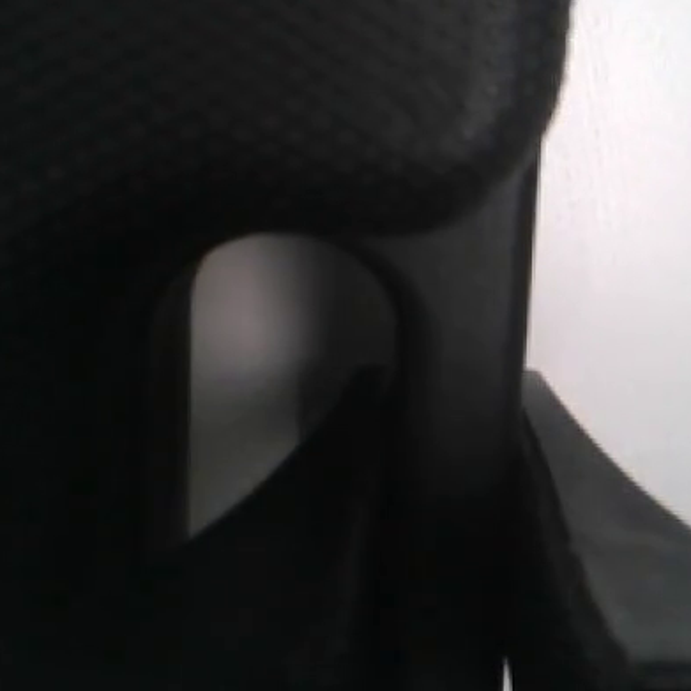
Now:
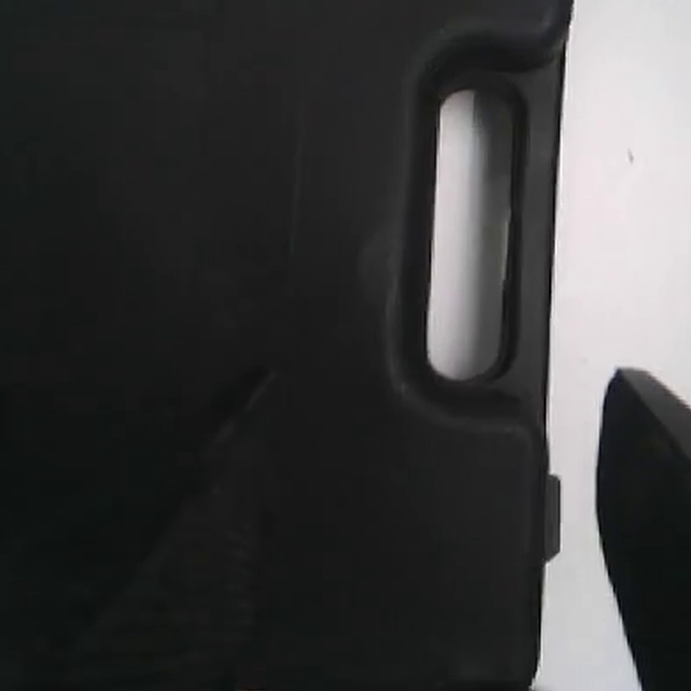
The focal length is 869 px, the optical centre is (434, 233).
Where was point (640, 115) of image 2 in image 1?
out of view
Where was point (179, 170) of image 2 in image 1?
out of view
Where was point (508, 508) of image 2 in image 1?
out of view
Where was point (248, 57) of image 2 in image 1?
out of view
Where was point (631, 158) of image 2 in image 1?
out of view
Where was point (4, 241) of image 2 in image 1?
out of view
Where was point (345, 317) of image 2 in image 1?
out of view
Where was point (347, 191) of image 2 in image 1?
out of view
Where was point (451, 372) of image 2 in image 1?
out of view
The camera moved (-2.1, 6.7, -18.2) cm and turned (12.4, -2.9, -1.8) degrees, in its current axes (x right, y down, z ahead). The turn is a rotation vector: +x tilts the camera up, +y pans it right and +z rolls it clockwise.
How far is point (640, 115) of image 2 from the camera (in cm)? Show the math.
In image 1: out of view, so can't triangulate
Depth by eye ≈ 30.9 cm
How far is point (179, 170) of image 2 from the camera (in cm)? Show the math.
In image 1: out of view, so can't triangulate
Depth by eye ≈ 24.3 cm
